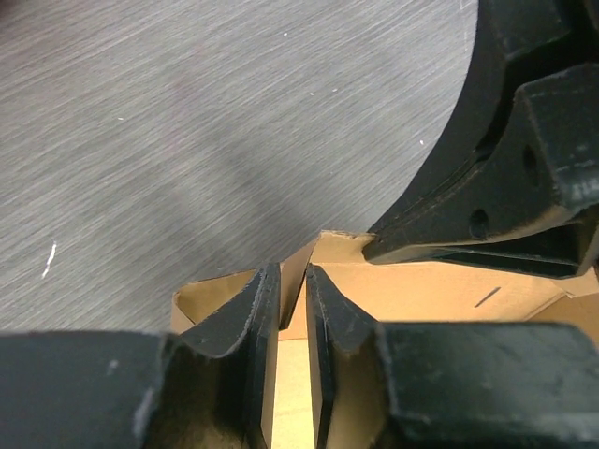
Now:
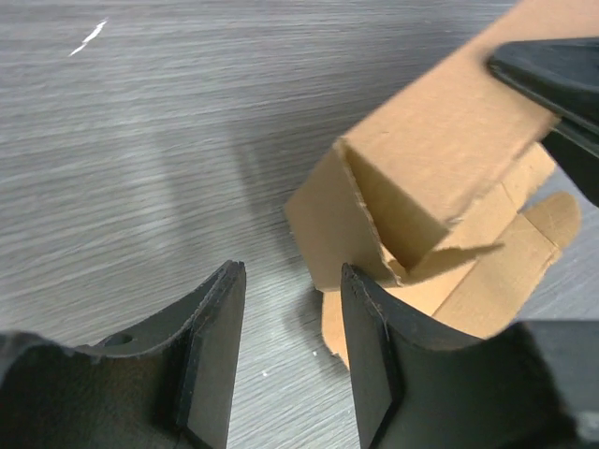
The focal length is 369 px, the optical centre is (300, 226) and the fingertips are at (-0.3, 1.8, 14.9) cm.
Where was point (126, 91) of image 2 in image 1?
[87, 283]
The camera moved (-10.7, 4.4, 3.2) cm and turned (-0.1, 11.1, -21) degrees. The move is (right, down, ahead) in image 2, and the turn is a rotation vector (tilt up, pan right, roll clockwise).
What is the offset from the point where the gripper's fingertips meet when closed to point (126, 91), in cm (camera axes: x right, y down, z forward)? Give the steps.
In image 1: (87, 283)
Lens distortion: small
With the camera's turn undone = (87, 283) rotated by (0.1, -11.1, 21) degrees = (-28, 184)
Shift in x = -28 - 126 = -154 px
Pixels from centre = -28 - 300 = -328 px
Depth = (focal length * move right - pixels from centre * move ahead) / shift = (369 * (-10.7) - (-328) * 3.2) / (-154) = (-3948.3 - (-1049.6)) / (-154) = -2898.7 / (-154) = 18.8 cm
Right of the camera: about -9.0 cm
Down from the camera: about -7.0 cm
From the fingertips = (right, down, depth) - fingertips = (-9.0, -7.0, 18.8) - (-0.3, 1.8, 14.9) = (-8.7, -8.8, 3.9) cm
Between the fingers? no
